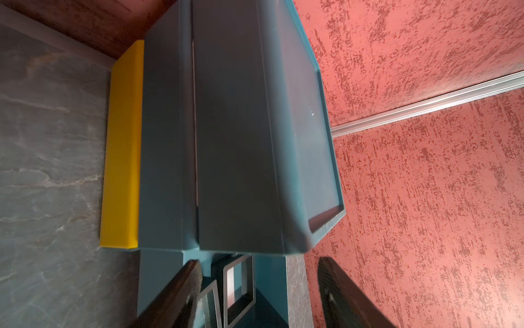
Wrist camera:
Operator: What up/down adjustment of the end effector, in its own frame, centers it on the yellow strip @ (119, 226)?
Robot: down 3.9 centimeters
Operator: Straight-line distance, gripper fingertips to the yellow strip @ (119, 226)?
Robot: about 15.2 centimeters
